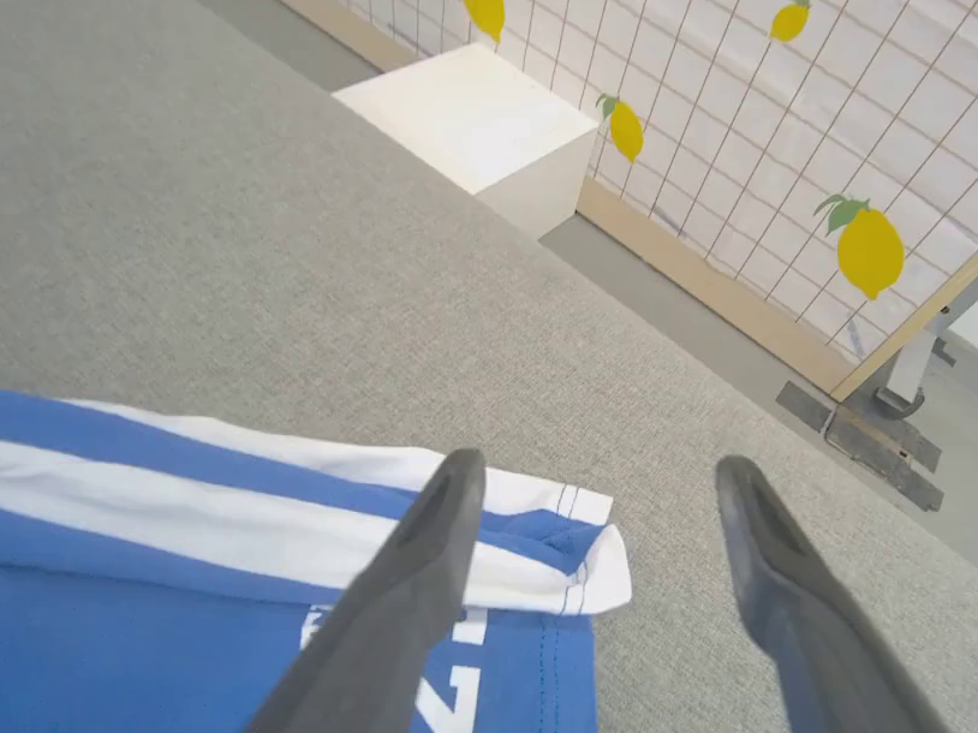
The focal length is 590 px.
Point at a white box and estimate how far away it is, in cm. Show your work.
Location: (469, 115)
Edges: (405, 66), (579, 190)
Size in pixels = sqrt((579 - 405)^2 + (190 - 66)^2) = 214 px
True size ≈ 27.0 cm
Distance = focal length * true size / size in pixels = 590 * 27.0 / 214 = 74.4 cm
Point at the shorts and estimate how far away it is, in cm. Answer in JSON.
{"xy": [49, 607], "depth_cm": 15.0}
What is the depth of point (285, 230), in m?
0.268
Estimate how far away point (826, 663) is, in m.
0.072
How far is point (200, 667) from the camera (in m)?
0.155
